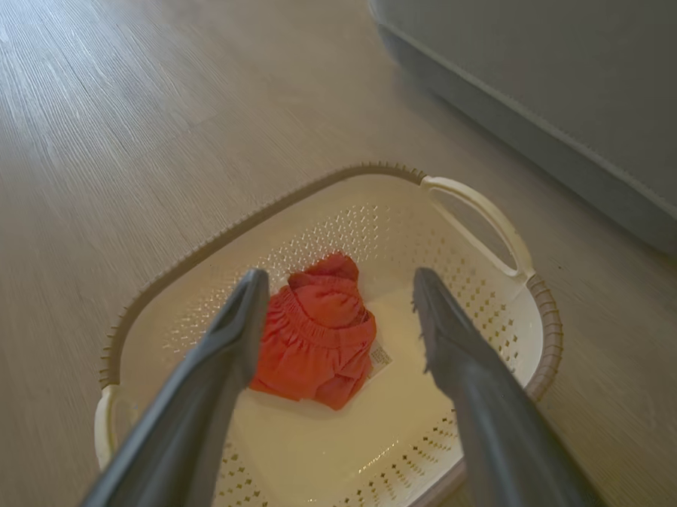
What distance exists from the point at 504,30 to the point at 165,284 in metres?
0.39

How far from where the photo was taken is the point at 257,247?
334mm

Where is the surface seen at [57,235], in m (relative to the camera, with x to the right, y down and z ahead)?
(-0.380, -0.024, 0.503)

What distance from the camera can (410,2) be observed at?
0.41 metres

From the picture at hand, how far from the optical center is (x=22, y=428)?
400 millimetres

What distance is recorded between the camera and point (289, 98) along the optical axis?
583 mm

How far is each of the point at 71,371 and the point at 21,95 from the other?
0.55 meters

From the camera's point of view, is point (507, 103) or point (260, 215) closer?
point (260, 215)

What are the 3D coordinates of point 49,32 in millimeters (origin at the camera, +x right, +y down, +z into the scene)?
(-603, -460, 739)

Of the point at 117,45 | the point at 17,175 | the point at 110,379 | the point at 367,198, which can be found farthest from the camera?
the point at 117,45

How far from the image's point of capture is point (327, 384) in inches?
14.02

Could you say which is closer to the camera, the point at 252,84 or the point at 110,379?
the point at 110,379

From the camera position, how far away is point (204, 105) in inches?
23.31

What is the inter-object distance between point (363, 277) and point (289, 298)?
0.342ft

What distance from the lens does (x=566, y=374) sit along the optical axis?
0.38m

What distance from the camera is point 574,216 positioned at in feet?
1.49

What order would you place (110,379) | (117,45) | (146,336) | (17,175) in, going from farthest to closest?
1. (117,45)
2. (17,175)
3. (146,336)
4. (110,379)

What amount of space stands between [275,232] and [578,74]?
0.996 ft

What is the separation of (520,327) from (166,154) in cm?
52.2

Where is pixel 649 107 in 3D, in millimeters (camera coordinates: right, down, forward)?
(250, -118, 275)

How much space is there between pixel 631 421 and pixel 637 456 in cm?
3.1

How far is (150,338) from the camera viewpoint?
297 mm

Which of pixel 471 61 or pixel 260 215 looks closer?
pixel 260 215
